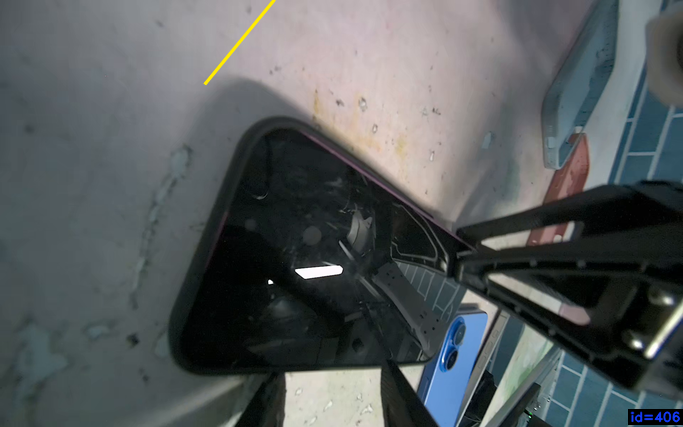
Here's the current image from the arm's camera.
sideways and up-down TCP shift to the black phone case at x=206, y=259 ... 0.036m left, then 0.050m up
